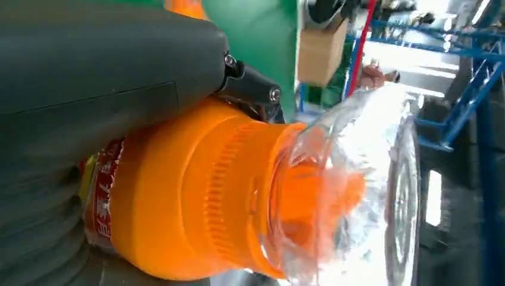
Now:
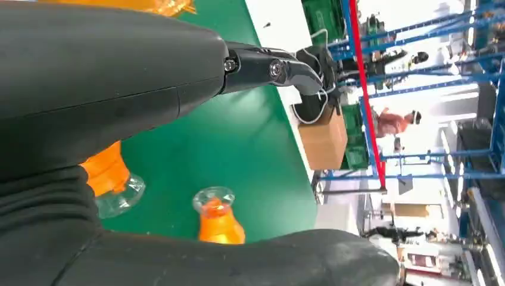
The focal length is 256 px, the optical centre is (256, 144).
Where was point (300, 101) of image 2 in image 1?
[314, 3]
